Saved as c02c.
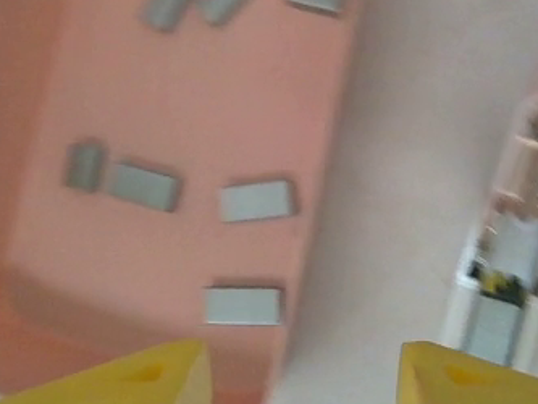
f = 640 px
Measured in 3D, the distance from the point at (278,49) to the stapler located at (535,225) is 10.7 cm.
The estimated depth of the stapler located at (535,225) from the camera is 18.2 cm.
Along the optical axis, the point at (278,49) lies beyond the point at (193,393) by 14.4 cm.
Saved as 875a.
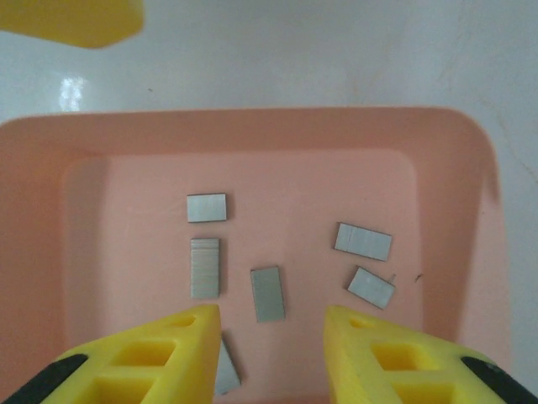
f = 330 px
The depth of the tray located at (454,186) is 13.5 cm.
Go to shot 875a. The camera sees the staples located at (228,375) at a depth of 14.6 cm.
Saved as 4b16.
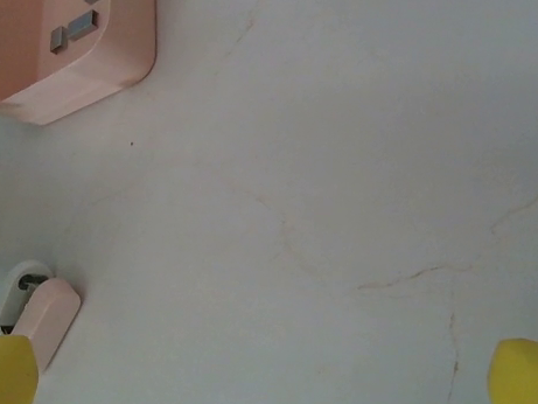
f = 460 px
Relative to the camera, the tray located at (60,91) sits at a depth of 27.0 cm.
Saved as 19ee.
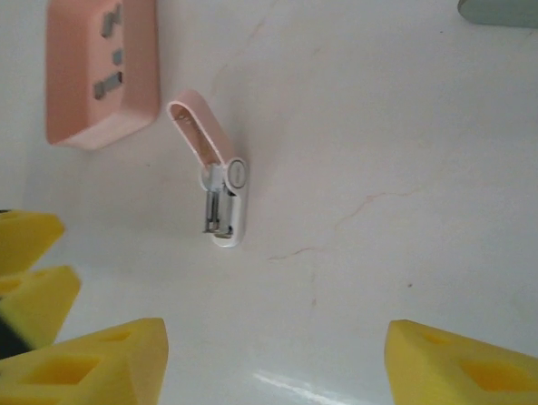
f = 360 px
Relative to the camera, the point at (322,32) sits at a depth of 25.0 cm.
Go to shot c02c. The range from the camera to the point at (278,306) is 21.9 cm.
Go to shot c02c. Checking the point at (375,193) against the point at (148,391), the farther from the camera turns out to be the point at (375,193).
